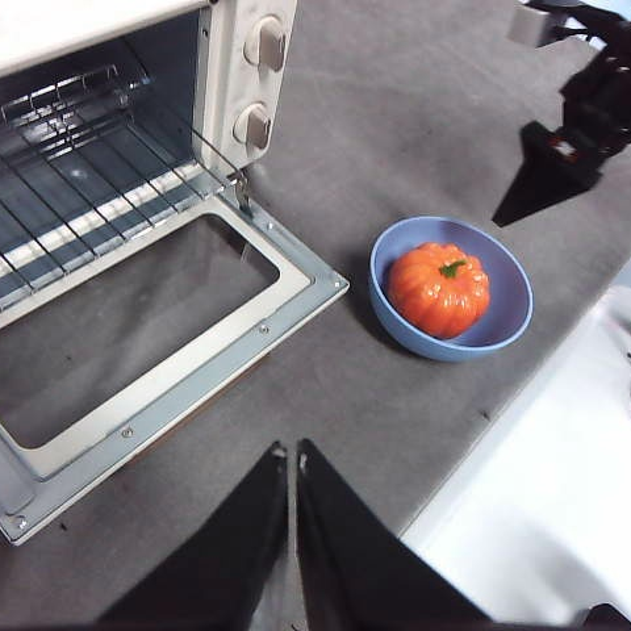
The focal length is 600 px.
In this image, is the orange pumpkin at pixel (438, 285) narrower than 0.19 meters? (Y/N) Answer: Y
